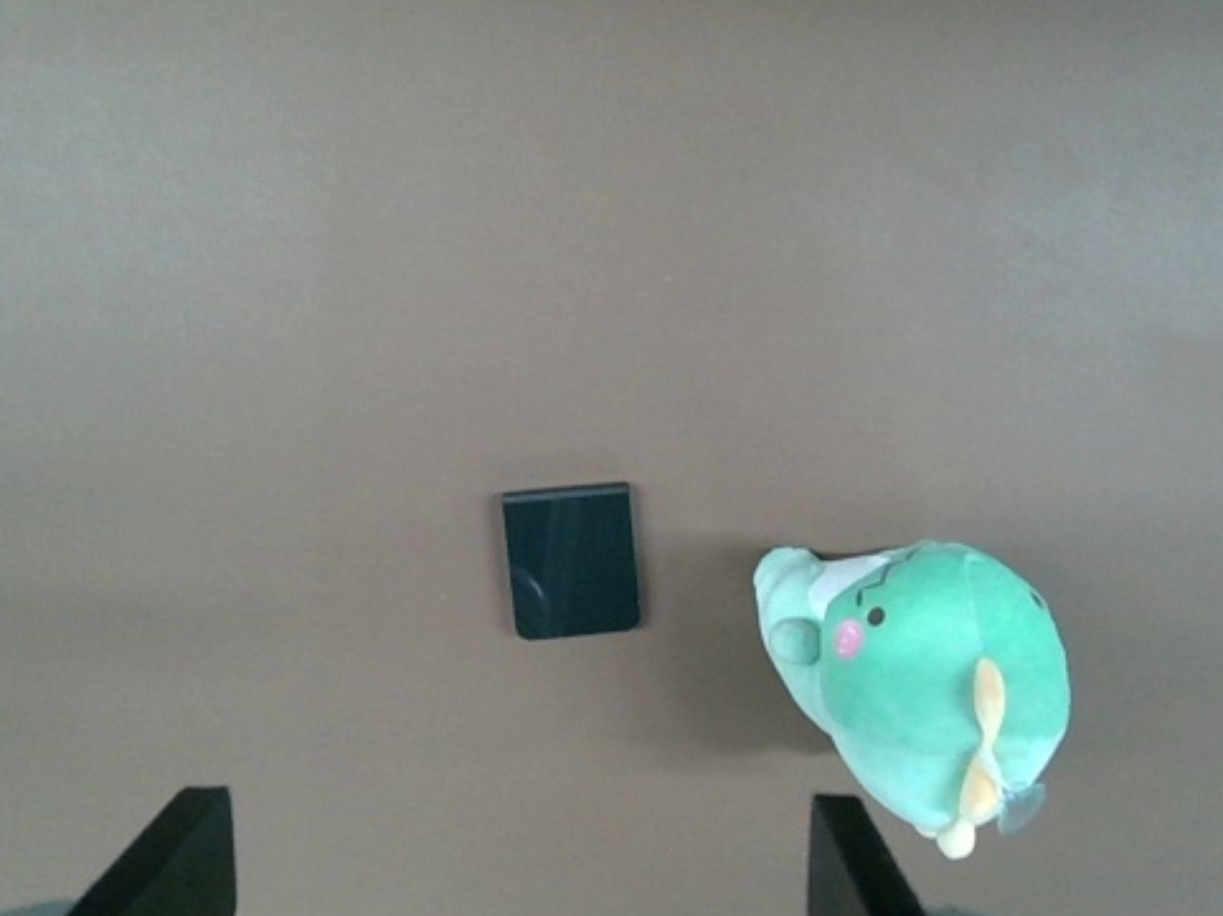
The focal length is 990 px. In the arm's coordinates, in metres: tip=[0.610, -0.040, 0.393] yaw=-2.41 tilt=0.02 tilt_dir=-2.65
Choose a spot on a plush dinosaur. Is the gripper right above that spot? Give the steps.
Plush dinosaur: pixel (935, 686)
Where the gripper would land: (556, 482)
Error right in the picture ~ 0.153 m
Error up in the picture ~ -0.061 m
Picture right, in the arm's axes = (cos(yaw), sin(yaw)) = (cos(-2.41), sin(-2.41)) = (-0.744, -0.668)
Picture up, in the arm's axes = (-sin(yaw), cos(yaw)) = (0.668, -0.744)
Move = error right * picture right + error up * picture up = 0.153 * (-0.744, -0.668) + (-0.061) * (0.668, -0.744) = (-0.155, -0.057) m
Goal = tip + move = (0.610, -0.040) + (-0.155, -0.057) = (0.455, -0.097) m
Distance to move = sqrt((-0.155)**2 + (-0.057)**2) = 0.165 m
Lined up (within 0.02 m)? 0.165 >= 0.02, so no
